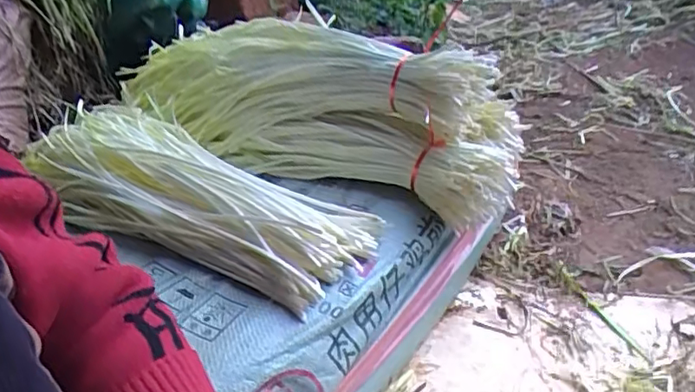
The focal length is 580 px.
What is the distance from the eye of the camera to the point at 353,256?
55.7 centimetres

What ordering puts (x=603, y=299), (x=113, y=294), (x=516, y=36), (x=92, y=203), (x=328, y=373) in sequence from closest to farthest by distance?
(x=113, y=294), (x=328, y=373), (x=92, y=203), (x=603, y=299), (x=516, y=36)

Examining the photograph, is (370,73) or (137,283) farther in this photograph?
(370,73)

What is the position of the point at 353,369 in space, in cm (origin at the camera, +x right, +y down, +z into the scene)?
(0.6, 16.1, 54.3)

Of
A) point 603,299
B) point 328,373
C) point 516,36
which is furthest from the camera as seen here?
point 516,36

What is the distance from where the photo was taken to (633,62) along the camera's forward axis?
5.037ft

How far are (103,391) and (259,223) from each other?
251 mm

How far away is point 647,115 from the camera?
3.972 ft

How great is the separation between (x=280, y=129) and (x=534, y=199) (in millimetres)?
446

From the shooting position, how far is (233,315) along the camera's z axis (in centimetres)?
50.8

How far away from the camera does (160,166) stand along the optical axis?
0.61 m

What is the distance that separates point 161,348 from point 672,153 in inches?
39.35

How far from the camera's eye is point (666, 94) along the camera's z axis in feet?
4.16

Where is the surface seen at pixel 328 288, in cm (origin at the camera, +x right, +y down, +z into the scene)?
(-1.7, 8.5, 53.6)

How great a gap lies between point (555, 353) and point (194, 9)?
869 millimetres

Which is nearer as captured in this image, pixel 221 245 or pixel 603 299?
pixel 221 245

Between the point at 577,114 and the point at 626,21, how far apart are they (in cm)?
72.0

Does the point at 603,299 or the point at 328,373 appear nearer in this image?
the point at 328,373

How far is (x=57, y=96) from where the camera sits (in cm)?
111.4

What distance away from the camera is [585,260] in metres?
0.81

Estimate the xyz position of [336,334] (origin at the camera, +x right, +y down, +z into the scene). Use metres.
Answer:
(-0.010, 0.125, 0.528)

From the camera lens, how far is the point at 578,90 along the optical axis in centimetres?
136.6

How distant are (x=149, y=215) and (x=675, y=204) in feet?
2.56
